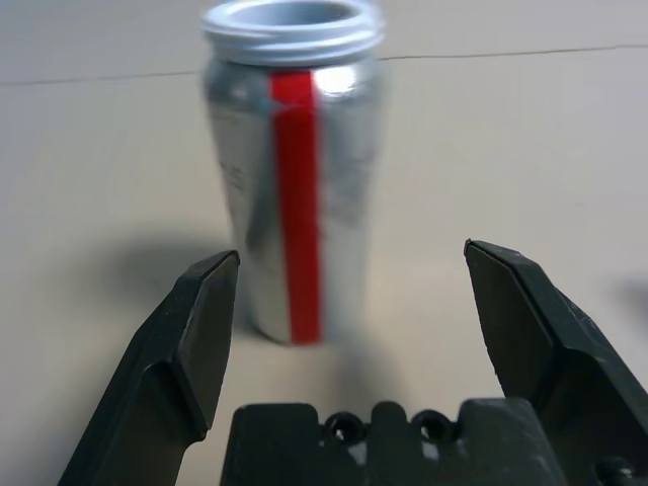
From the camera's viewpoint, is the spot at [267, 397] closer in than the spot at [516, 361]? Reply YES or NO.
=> NO
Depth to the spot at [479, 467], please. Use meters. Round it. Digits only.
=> 0.05
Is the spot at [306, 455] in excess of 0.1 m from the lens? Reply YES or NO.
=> NO
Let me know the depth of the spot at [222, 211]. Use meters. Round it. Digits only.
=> 0.23
